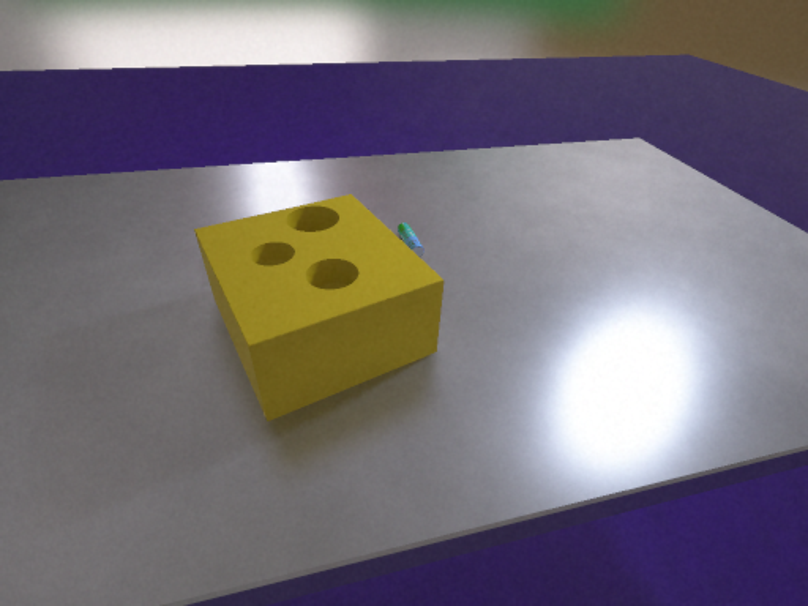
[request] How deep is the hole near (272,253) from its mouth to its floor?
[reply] about 1.6 cm
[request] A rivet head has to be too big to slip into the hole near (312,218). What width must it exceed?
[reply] about 4.4 cm
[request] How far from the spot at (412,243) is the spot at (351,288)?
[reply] about 17.1 cm
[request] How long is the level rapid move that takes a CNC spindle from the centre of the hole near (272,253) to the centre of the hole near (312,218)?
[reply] about 5.9 cm
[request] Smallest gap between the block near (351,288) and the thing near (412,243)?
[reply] about 5.1 cm
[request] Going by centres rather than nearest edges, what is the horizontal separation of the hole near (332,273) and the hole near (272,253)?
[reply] about 5.3 cm
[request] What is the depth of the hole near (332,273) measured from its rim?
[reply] about 2.2 cm
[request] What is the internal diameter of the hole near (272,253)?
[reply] about 3.3 cm
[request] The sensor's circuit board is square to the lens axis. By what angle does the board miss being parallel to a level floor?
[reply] about 51 degrees
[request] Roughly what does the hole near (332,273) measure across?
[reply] about 3.8 cm
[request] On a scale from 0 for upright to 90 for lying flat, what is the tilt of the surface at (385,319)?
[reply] about 0 degrees
